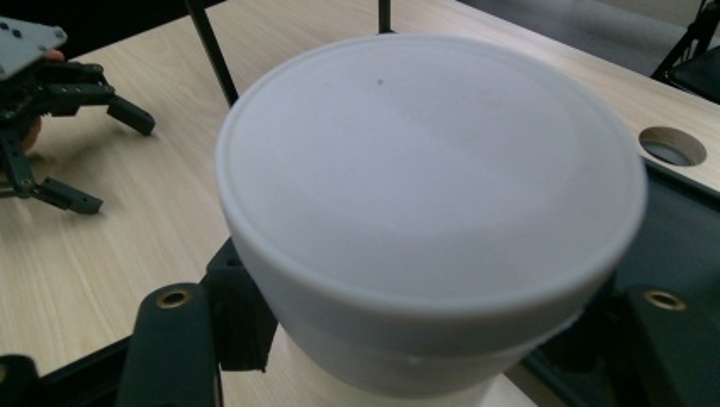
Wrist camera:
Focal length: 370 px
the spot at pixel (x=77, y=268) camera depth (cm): 25.6
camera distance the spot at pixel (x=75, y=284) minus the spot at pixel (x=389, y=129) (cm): 18.3
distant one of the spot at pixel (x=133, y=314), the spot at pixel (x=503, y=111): spot at pixel (x=133, y=314)
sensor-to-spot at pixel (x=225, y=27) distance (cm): 46.9
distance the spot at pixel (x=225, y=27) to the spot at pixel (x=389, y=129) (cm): 48.8
